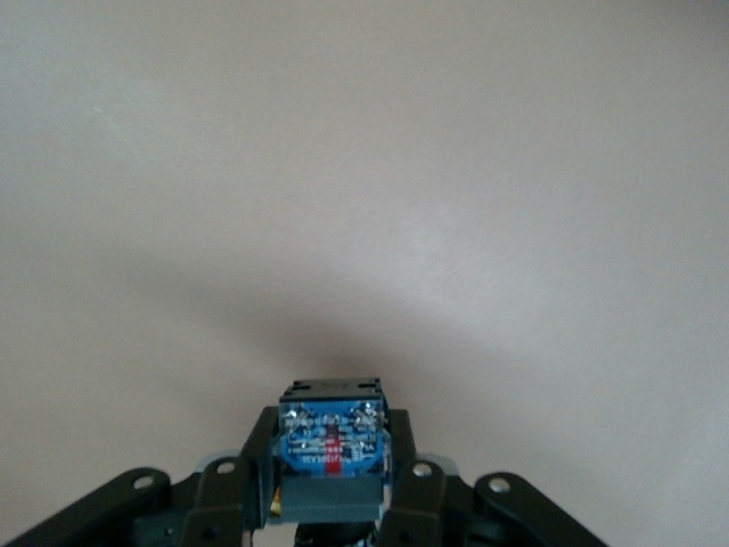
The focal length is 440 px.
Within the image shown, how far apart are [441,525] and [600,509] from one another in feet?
0.75

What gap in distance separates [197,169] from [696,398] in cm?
34.3

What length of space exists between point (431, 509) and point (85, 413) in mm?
279

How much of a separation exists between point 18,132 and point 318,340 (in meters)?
0.25

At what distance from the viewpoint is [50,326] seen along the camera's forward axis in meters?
0.29

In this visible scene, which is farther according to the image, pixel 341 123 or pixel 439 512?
pixel 341 123

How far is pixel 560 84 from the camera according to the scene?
27.5cm

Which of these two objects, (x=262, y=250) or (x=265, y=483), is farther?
(x=262, y=250)

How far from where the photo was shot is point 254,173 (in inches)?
11.29

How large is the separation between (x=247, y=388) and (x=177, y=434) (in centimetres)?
5.6

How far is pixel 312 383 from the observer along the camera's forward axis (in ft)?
0.54

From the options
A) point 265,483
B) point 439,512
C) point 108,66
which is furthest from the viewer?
point 108,66

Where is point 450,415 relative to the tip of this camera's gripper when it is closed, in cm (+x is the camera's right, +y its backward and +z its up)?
(6.2, -10.8, -2.7)

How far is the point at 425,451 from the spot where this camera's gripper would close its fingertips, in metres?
0.13

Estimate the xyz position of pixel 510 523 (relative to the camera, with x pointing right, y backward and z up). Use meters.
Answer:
(0.032, -0.096, -0.055)

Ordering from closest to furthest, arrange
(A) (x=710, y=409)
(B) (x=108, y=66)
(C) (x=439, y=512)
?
(C) (x=439, y=512)
(A) (x=710, y=409)
(B) (x=108, y=66)

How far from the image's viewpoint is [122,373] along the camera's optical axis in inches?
11.33

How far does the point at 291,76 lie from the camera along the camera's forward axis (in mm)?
288

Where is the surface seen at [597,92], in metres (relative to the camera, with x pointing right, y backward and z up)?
(0.144, -0.273, 0.114)

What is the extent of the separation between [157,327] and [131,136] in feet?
0.42

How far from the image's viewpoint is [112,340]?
289mm

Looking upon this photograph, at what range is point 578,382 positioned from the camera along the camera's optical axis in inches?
10.53

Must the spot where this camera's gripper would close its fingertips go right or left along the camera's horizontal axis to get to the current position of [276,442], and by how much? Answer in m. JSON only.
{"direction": "left", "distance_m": 0.018}

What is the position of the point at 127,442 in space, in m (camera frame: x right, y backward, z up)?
(-0.157, -0.286, -0.110)

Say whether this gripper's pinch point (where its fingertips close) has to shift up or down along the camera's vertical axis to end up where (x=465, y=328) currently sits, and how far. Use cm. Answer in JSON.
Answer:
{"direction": "up", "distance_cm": 2.7}

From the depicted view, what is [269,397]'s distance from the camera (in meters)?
0.28

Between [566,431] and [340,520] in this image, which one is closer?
[340,520]
